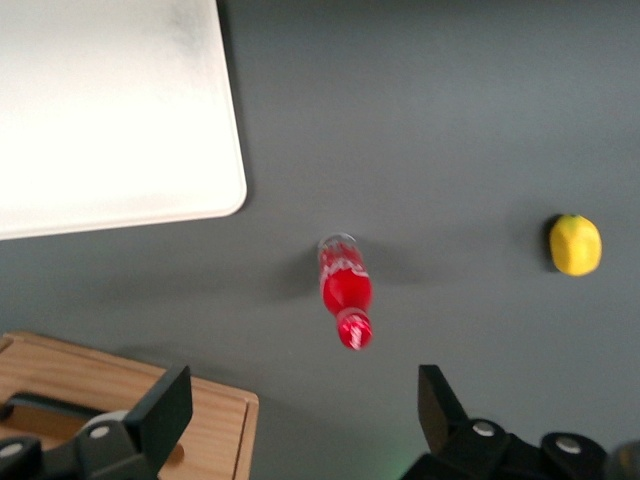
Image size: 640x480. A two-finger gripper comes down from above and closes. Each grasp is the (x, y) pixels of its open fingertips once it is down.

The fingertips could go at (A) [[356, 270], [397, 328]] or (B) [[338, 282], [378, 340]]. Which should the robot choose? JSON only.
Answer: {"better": "B", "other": "slips"}

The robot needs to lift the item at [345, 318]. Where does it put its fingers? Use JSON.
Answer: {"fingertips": [[317, 318], [381, 300]]}

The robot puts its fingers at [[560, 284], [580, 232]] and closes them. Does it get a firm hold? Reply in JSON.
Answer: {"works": false, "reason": "finger_hits_object"}

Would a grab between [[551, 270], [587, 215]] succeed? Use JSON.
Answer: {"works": true}

